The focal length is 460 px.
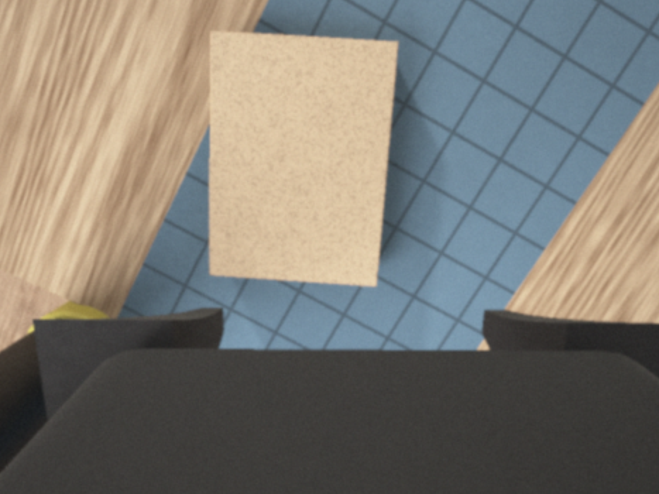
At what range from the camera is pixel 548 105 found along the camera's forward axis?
1.275 ft

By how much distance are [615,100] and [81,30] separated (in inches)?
17.98

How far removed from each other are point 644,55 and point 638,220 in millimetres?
140

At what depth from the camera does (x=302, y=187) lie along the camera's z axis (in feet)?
1.187

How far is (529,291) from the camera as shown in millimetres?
429

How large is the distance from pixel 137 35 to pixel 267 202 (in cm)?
18.3

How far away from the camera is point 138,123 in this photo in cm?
40.2

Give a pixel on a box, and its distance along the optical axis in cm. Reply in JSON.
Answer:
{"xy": [298, 155], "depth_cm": 35.6}

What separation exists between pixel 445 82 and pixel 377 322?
22.4 cm

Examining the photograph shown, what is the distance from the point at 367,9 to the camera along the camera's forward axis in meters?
0.374

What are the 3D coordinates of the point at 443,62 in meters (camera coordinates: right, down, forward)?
(0.096, -0.155, 0.383)

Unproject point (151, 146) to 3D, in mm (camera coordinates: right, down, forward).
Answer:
(-158, -90, 406)

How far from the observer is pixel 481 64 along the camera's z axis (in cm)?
38.2

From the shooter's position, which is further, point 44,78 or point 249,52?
point 44,78

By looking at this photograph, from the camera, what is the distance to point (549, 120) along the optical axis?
392mm

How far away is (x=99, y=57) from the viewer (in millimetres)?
389
